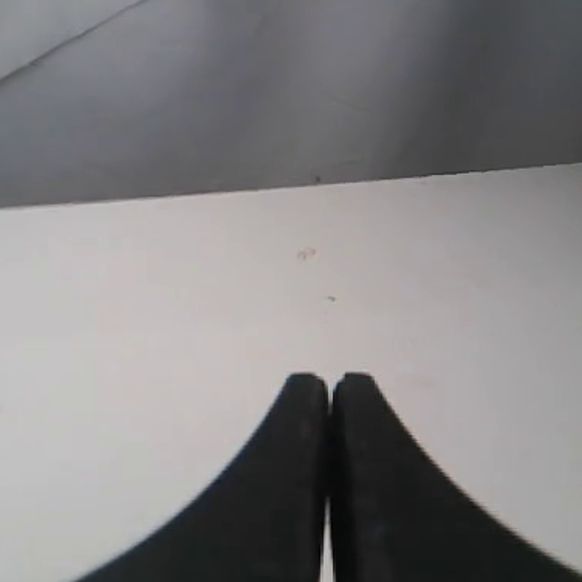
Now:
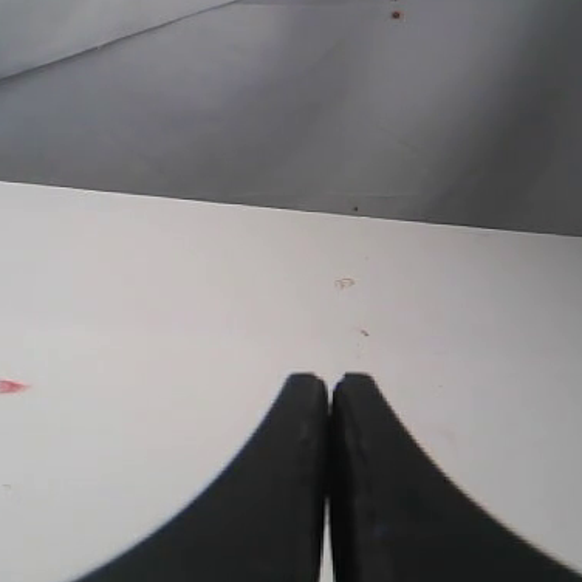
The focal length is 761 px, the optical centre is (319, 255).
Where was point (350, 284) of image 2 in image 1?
[311, 252]
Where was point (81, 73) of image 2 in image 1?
[16, 92]
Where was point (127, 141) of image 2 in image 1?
[77, 153]
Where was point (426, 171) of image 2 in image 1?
[379, 130]
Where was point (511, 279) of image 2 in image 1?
[472, 219]
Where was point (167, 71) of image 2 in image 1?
[103, 76]
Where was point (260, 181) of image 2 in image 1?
[217, 170]
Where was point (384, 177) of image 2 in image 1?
[339, 143]
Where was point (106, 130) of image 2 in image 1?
[53, 146]
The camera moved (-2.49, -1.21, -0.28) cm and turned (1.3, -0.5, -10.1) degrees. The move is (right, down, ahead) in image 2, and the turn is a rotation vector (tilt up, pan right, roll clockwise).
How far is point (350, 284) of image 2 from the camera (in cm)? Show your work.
In image 1: (311, 252)
Lens distortion: small
Without the rotation = (311, 252) rotated by (-1.3, 0.5, 10.1) degrees = (317, 268)
Disparity in x = 317 - 350 = -33 px
Pixels from centre = 317 - 319 = -2 px
Depth = (focal length × move right - pixels from centre × move ahead) / disparity = (761 × (-2.49) - (-2) × (-0.28)) / (-33) = (-1894.89 - 0.56) / (-33) = -1895.45 / (-33) = 57.4 cm
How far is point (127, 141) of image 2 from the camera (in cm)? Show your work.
In image 1: (77, 153)
Lens distortion: small
Without the rotation = (77, 153) rotated by (-1.3, 0.5, 10.1) degrees = (105, 131)
Disparity in x = 105 - 127 = -22 px
Pixels from centre = 105 - 319 = -214 px
Depth = (focal length × move right - pixels from centre × move ahead) / disparity = (761 × (-2.49) - (-214) × (-0.28)) / (-22) = (-1894.89 - 59.92) / (-22) = -1954.81 / (-22) = 88.9 cm
